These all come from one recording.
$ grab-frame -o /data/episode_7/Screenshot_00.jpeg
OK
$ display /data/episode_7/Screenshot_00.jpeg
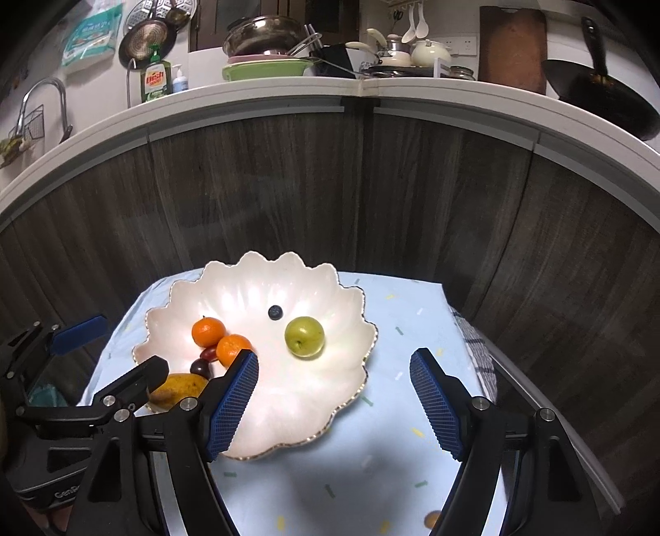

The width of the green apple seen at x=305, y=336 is 0.048 m.
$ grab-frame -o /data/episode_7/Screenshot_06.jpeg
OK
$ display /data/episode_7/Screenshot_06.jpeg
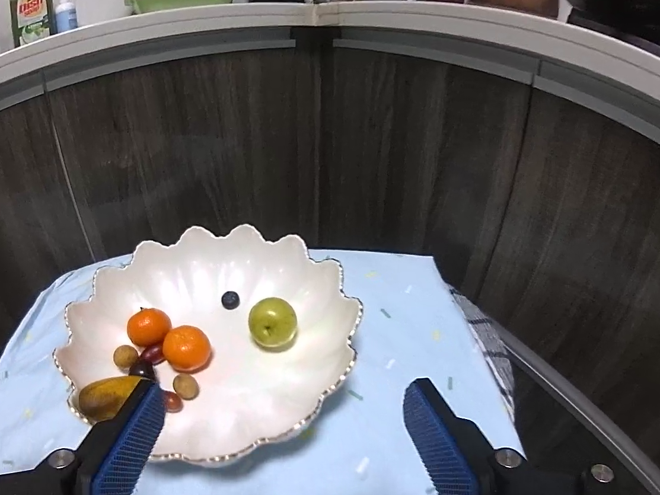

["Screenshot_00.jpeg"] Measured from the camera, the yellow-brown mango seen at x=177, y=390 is 0.202 m away.
